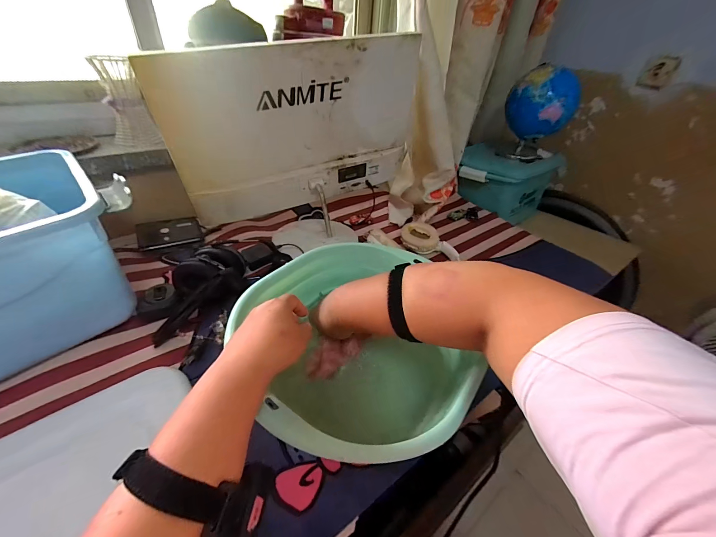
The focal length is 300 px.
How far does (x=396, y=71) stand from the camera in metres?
0.643

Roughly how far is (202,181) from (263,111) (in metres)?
0.185

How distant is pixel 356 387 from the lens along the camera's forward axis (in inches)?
18.38

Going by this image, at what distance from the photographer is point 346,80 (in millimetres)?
611

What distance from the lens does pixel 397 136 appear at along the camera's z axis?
0.764m

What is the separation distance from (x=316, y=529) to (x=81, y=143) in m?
0.839

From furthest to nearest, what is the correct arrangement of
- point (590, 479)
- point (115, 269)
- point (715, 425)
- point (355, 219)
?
point (355, 219), point (115, 269), point (590, 479), point (715, 425)

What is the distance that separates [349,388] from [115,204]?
479mm

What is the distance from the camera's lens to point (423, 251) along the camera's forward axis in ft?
2.386

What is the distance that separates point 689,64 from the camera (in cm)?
78.6

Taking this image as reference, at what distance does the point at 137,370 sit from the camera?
1.590 feet

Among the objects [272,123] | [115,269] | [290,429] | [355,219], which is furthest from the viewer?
[355,219]

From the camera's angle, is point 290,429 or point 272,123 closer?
point 290,429

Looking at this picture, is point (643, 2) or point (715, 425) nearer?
point (715, 425)

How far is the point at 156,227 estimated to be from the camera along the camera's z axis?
0.672 meters

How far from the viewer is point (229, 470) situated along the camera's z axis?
0.774 ft

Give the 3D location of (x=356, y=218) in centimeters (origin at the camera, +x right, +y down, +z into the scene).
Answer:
(-0.4, -13.8, 83.5)

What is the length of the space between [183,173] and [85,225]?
224 mm

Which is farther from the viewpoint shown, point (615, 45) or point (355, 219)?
point (615, 45)

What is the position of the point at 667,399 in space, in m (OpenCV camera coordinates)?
(0.165, 0.070, 0.163)

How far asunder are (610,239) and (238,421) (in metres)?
1.331

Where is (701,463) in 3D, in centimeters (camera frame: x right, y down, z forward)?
(15.6, 8.9, 13.8)
